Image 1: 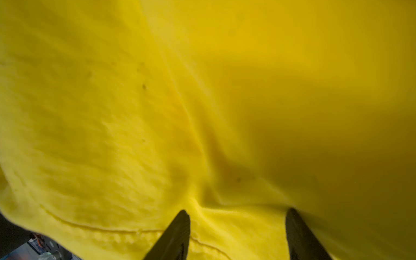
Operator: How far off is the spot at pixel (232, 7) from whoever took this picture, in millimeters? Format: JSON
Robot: {"result_mm": 61}
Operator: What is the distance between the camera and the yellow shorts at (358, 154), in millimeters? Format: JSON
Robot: {"result_mm": 65}
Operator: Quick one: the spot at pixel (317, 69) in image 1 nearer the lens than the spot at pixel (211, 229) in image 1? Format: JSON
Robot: {"result": true}
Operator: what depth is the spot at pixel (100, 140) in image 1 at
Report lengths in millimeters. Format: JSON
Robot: {"result_mm": 102}
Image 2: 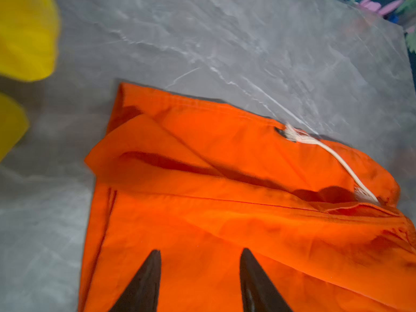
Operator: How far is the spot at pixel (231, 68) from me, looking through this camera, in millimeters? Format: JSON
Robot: {"result_mm": 246}
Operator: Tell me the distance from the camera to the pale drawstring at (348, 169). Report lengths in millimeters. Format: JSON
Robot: {"result_mm": 286}
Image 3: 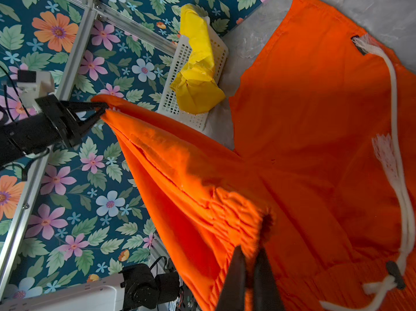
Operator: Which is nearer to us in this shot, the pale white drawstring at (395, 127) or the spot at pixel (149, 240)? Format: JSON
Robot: {"result": "pale white drawstring at (395, 127)"}
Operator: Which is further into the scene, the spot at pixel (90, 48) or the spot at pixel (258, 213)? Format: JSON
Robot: {"result": "spot at pixel (90, 48)"}
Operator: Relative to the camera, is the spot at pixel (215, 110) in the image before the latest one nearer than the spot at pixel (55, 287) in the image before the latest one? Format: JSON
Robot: {"result": false}
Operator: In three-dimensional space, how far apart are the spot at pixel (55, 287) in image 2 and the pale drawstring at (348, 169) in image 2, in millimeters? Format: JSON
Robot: {"result_mm": 382}
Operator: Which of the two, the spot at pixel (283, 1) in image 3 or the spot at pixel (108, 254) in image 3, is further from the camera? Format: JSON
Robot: {"result": "spot at pixel (108, 254) in image 3"}
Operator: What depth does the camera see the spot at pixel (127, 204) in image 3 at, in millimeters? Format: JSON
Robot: {"result_mm": 842}
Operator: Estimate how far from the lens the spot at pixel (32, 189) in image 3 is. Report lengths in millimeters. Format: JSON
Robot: {"result_mm": 694}
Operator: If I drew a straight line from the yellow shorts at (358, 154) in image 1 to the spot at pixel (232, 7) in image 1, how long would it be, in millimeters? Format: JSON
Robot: {"result_mm": 72}
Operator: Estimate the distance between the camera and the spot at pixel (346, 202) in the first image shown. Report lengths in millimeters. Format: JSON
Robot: {"result_mm": 75}
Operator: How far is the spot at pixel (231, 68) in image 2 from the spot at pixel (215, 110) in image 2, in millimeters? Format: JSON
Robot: {"result_mm": 71}
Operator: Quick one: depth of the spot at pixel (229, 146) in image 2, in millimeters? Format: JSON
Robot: {"result_mm": 227}
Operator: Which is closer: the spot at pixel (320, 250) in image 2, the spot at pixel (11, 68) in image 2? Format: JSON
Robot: {"result": "spot at pixel (11, 68) in image 2"}
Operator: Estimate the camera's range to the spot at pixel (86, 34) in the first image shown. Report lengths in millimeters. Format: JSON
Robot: {"result_mm": 81}
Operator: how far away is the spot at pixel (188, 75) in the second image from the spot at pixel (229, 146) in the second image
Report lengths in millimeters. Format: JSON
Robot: {"result_mm": 96}
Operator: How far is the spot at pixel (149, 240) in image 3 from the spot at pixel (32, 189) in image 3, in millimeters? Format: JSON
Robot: {"result_mm": 404}
